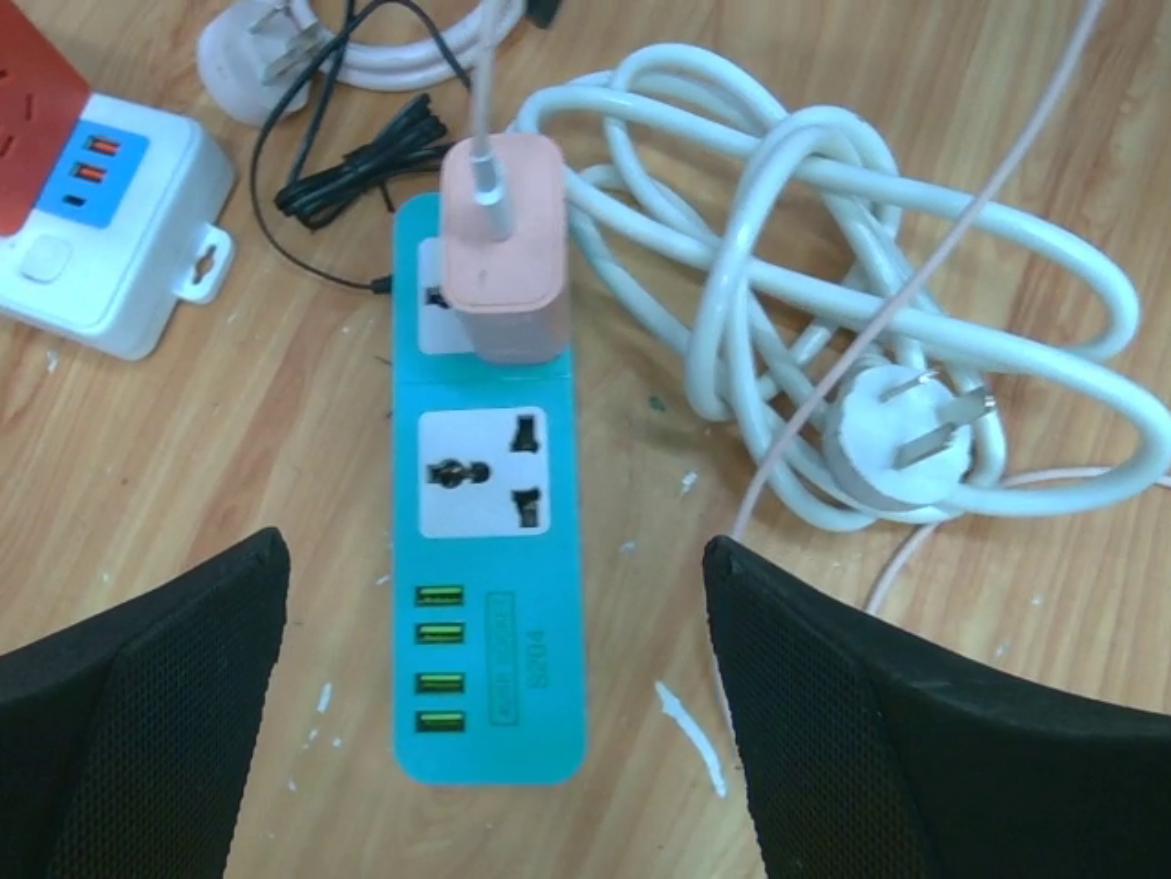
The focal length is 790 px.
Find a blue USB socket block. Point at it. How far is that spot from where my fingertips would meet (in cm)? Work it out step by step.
Where the fingertips would meet: at (491, 546), depth ≈ 14.9 cm
Blue USB socket block: at (489, 559), depth ≈ 20.3 cm
Forward = object depth - fingertip depth = 20.3 - 14.9 = 5.4 cm
Right of the fingertips ≈ -0.1 cm
Down from the fingertips ≈ 1.0 cm
Distance = sqrt(forward^2 + right^2 + down^2) = sqrt(5.4^2 + (-0.1)^2 + 1.0^2) = 5.5 cm
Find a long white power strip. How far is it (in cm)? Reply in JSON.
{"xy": [118, 251], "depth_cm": 24.3}
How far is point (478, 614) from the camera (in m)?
0.20
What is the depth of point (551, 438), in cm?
20.8
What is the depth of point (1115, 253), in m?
0.23
